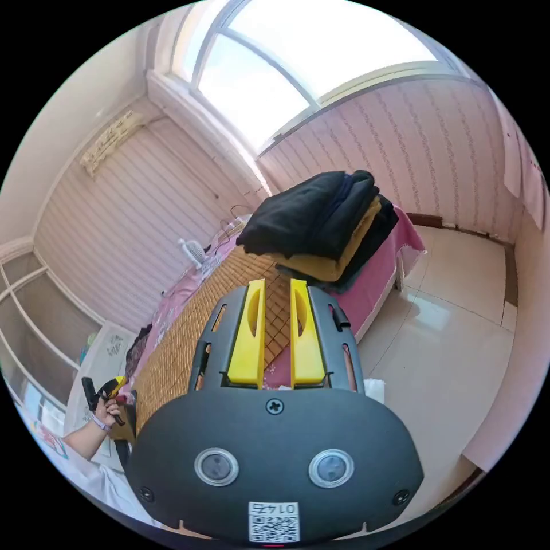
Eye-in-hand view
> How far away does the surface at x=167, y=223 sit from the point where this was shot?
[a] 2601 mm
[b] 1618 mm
[b]
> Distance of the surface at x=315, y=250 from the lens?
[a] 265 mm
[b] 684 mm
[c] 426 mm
[a]
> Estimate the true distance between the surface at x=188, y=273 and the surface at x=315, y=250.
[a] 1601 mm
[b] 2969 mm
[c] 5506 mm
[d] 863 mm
[a]
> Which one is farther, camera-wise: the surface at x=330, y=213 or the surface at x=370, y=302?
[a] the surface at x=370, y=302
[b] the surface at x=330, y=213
[a]
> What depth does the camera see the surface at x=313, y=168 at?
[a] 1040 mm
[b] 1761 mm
[a]
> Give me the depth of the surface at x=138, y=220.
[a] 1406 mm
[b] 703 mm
[a]
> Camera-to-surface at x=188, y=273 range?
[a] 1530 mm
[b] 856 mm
[a]
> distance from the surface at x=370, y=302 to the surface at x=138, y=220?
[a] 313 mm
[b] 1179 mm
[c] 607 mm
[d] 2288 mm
[d]
